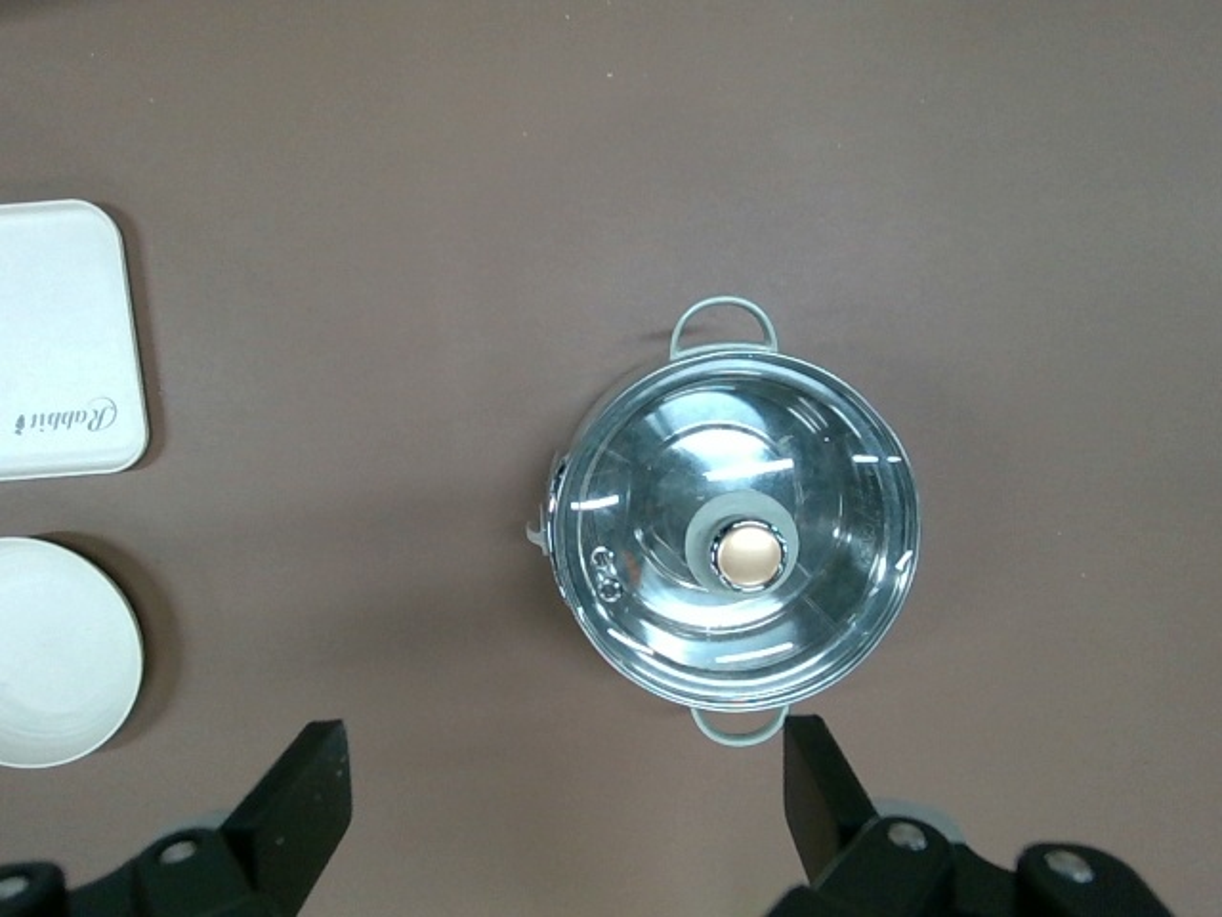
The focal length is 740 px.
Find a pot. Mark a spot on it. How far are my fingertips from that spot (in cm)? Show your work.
Where the fingertips would meet: pixel (567, 730), depth ≈ 16.4 cm
Pot: pixel (736, 545), depth ≈ 44.2 cm
Forward = object depth − fingertip depth = 44.2 − 16.4 = 27.8 cm
Right of the fingertips ≈ 8.3 cm
Down from the fingertips ≈ -1.0 cm
Straight-line distance = √(forward² + right² + down²) = √(27.8² + 8.3² + (-1.0)²) = 29.0 cm
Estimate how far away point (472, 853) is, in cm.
64.8
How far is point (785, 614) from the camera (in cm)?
55.1
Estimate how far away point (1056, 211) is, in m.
0.588
